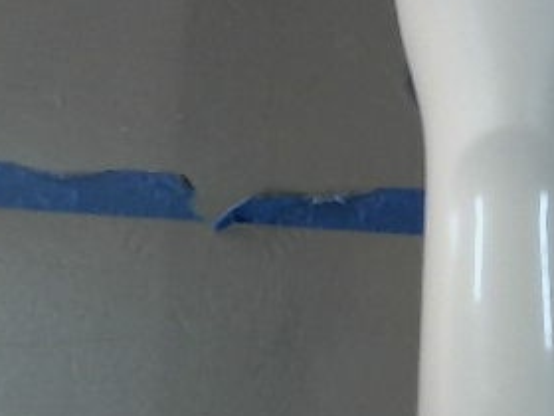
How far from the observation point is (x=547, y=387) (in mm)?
128

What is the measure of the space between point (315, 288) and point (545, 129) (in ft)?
0.231

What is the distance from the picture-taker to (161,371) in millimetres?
200

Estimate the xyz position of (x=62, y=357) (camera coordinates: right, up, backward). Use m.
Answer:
(-0.044, -0.031, -0.204)

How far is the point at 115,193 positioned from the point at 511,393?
103 millimetres

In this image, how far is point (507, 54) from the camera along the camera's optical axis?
0.469 feet

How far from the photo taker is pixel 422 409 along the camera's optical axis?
0.451 ft

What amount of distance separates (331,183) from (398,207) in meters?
0.015

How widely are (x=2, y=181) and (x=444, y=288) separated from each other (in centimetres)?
10.7

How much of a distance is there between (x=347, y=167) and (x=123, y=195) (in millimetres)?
47

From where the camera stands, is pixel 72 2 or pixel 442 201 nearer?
pixel 442 201

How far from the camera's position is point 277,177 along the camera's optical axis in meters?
0.196

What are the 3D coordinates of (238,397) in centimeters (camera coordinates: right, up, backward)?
(-0.8, -3.9, -19.8)

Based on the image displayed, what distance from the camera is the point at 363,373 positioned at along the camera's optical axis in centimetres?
19.3

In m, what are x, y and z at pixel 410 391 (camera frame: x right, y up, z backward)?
(0.028, -0.038, -0.192)

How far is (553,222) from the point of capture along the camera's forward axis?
0.136 meters

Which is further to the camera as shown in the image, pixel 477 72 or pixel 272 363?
pixel 272 363

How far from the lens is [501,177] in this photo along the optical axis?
139mm

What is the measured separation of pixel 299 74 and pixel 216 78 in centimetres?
1.8

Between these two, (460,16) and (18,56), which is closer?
(460,16)

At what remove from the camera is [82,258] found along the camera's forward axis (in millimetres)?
203
